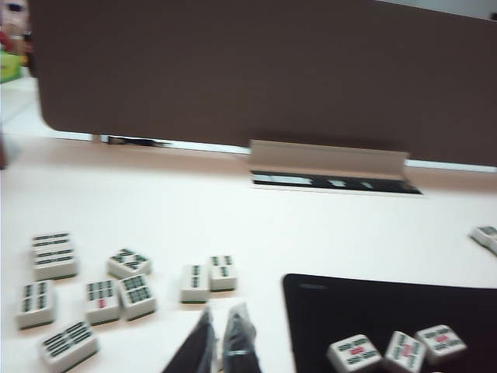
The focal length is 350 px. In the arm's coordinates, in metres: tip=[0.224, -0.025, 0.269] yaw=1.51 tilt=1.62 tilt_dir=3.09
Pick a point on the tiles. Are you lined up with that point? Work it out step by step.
Tiles: at (405, 351)
Where the gripper would land if lowered vertically: below the picture
Error right in the picture ≈ 0.194 m
Error up in the picture ≈ 0.196 m
Picture right, in the arm's axes = (cos(yaw), sin(yaw)) = (cos(1.51), sin(1.51)) = (0.061, 0.998)
Picture up, in the arm's axes = (-sin(yaw), cos(yaw)) = (-0.998, 0.061)
Move = error right × picture right + error up × picture up = 0.194 × (0.061, 0.998) + 0.196 × (-0.998, 0.061) = (-0.184, 0.206) m
Goal = tip + move = (0.224, -0.025) + (-0.184, 0.206) = (0.040, 0.181) m
Distance to move = √((-0.184)² + 0.206²) = 0.276 m
Lined up (within 0.02 m)? 0.276 ≥ 0.02, so no
